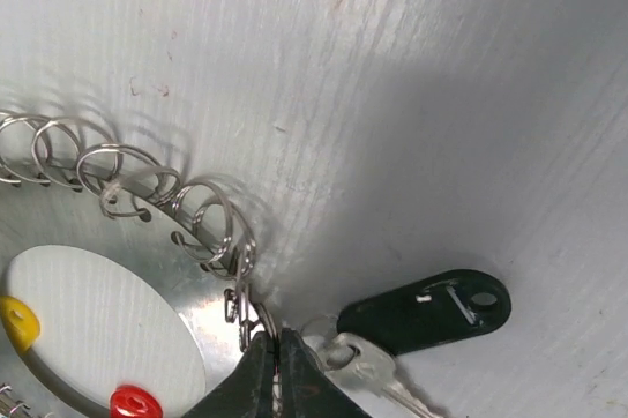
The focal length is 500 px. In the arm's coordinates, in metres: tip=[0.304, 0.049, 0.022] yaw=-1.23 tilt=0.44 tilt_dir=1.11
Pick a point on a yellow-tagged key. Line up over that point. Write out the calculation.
Yellow-tagged key: pixel (21, 323)
Where the gripper would land: (286, 325)
Offset right in the image: about -0.110 m
Offset up in the image: about -0.024 m
Image right, in the arm's axes = (cos(yaw), sin(yaw)) = (cos(-1.23), sin(-1.23)) = (0.334, -0.942)
Image up, in the arm's axes = (-sin(yaw), cos(yaw)) = (0.942, 0.334)
Move = offset right * image right + offset up * image up = -0.110 * (0.334, -0.942) + (-0.024) * (0.942, 0.334) = (-0.059, 0.096) m
New position = tip + move = (0.304, 0.049) + (-0.059, 0.096) = (0.245, 0.145) m
Length of the move = sqrt((-0.059)^2 + 0.096^2) = 0.113 m
Lined up to begin with (within 0.02 m)? 0.113 >= 0.02, so no
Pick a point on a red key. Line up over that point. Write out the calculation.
Red key: pixel (136, 410)
Where the gripper would land: (286, 325)
Offset right in the image: about -0.064 m
Offset up in the image: about -0.058 m
Image right, in the arm's axes = (cos(yaw), sin(yaw)) = (cos(-1.23), sin(-1.23)) = (0.334, -0.942)
Image up, in the arm's axes = (-sin(yaw), cos(yaw)) = (0.942, 0.334)
Move = offset right * image right + offset up * image up = -0.064 * (0.334, -0.942) + (-0.058) * (0.942, 0.334) = (-0.076, 0.041) m
New position = tip + move = (0.304, 0.049) + (-0.076, 0.041) = (0.228, 0.090) m
Length of the move = sqrt((-0.076)^2 + 0.041^2) = 0.086 m
Lined up to begin with (within 0.02 m)? 0.086 >= 0.02, so no
